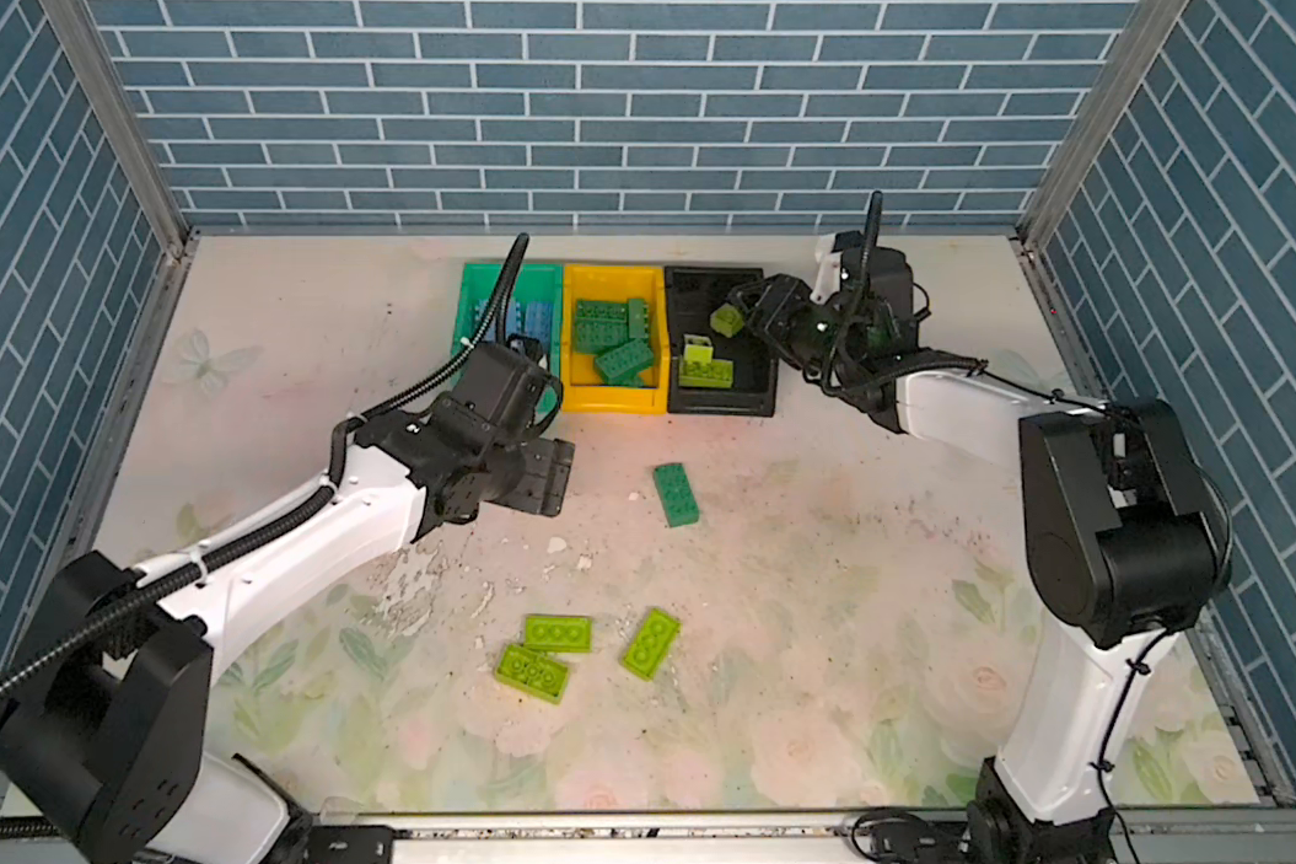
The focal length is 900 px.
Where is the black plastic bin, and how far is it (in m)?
(699, 294), 1.156 m
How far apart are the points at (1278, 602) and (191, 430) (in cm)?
113.6
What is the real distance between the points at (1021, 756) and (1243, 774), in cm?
33.8
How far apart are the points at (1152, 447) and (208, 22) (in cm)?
99.1
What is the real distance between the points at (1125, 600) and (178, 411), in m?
0.951
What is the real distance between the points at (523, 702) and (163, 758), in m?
0.463
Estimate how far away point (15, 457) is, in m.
0.918
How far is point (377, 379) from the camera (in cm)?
108.0
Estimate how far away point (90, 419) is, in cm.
107.5
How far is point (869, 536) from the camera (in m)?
0.958
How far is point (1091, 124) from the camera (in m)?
1.116
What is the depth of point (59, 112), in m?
1.009
